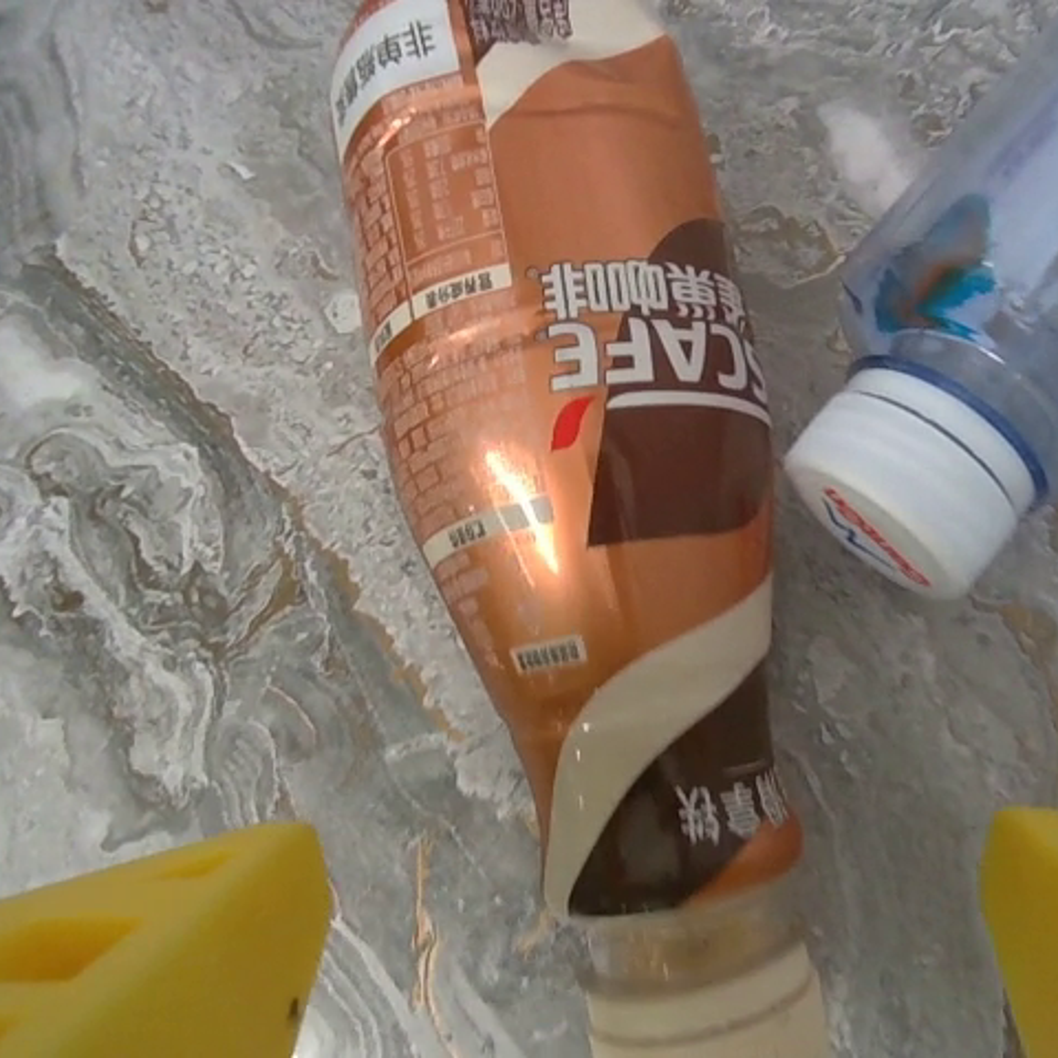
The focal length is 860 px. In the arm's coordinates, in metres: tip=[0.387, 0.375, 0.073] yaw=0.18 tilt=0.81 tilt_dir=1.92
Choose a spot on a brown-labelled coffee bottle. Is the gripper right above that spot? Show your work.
Brown-labelled coffee bottle: at (576, 439)
Going straight down, the gripper lands at: (675, 854)
Gap right in the picture ≈ -0.008 m
Gap up in the picture ≈ 0.049 m
Picture right, in the arm's axes = (cos(yaw), sin(yaw)) = (cos(0.18), sin(0.18)) = (0.984, 0.179)
Picture up, in the arm's axes = (-sin(yaw), cos(yaw)) = (-0.179, 0.984)
Move = gap right × picture right + gap up × picture up = -0.008 × (0.984, 0.179) + 0.049 × (-0.179, 0.984) = (-0.017, 0.047) m
Goal = tip + move = (0.387, 0.375) + (-0.017, 0.047) = (0.370, 0.422) m
Distance to move = √((-0.017)² + 0.047²) = 0.050 m
Lined up (within 0.02 m)? 0.050 ≥ 0.02, so no
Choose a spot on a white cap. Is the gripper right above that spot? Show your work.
White cap: at (913, 479)
Going straight down, the gripper lands at: (675, 854)
Gap right in the picture ≈ 0.034 m
Gap up in the picture ≈ 0.046 m
Picture right, in the arm's axes = (cos(yaw), sin(yaw)) = (cos(0.18), sin(0.18)) = (0.984, 0.179)
Picture up, in the arm's axes = (-sin(yaw), cos(yaw)) = (-0.179, 0.984)
Move = gap right × picture right + gap up × picture up = 0.034 × (0.984, 0.179) + 0.046 × (-0.179, 0.984) = (0.025, 0.051) m
Goal = tip + move = (0.387, 0.375) + (0.025, 0.051) = (0.412, 0.426) m
Distance to move = √(0.025² + 0.051²) = 0.057 m
Lined up (within 0.02 m)? 0.057 ≥ 0.02, so no
